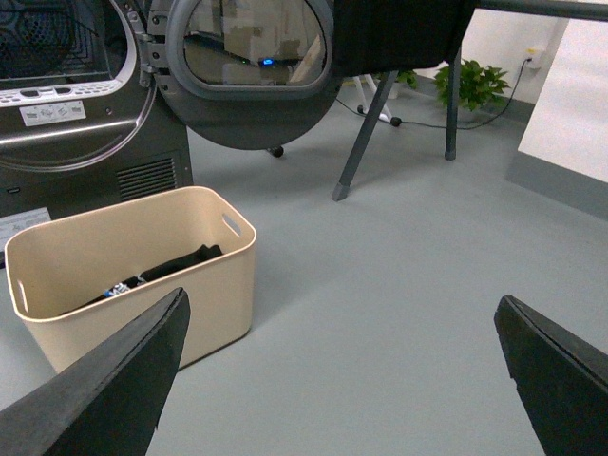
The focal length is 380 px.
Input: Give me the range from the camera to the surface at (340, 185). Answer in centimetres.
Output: 131.5 centimetres
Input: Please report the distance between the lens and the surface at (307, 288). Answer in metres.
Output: 0.943 metres
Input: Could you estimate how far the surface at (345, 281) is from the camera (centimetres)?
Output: 97.3 centimetres
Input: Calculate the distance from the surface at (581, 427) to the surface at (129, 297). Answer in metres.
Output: 0.543 metres
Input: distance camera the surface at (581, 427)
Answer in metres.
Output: 0.073 metres
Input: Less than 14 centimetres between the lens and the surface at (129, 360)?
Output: yes
